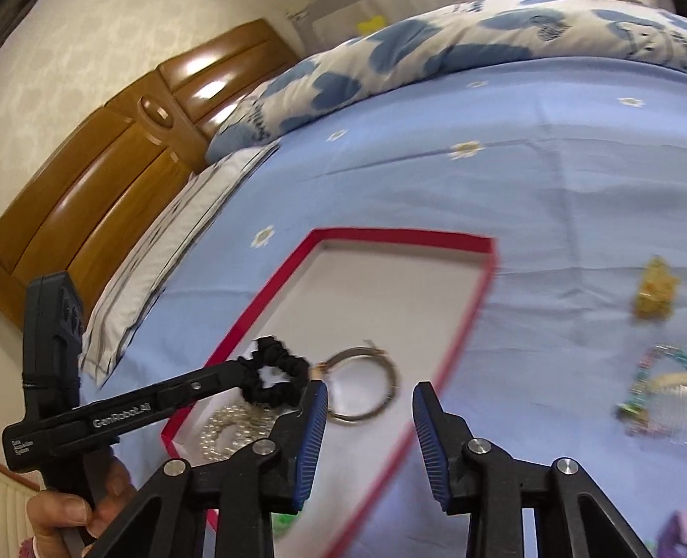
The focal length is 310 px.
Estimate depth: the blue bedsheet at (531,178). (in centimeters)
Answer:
26.1cm
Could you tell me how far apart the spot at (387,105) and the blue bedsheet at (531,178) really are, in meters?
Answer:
0.475m
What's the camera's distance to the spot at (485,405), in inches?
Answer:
6.2in
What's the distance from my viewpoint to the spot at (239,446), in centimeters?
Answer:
20.8cm
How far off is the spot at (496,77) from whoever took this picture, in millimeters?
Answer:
495mm
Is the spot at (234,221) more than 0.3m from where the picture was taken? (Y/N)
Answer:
Y
